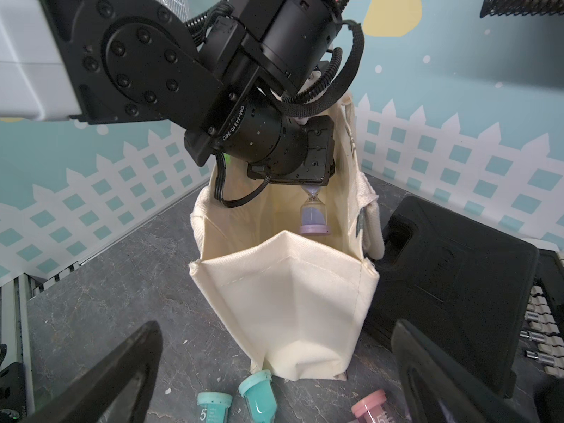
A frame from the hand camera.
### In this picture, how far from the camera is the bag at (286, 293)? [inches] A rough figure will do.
Maybe 8 inches.

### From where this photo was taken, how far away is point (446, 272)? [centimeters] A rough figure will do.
34 centimeters or so.

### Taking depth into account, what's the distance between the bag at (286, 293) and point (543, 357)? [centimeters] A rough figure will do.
Roughly 36 centimeters.

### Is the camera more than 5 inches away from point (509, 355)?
Yes.

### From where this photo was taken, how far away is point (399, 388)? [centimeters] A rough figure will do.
The depth is 31 centimeters.

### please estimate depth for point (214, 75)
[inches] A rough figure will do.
Maybe 5 inches.

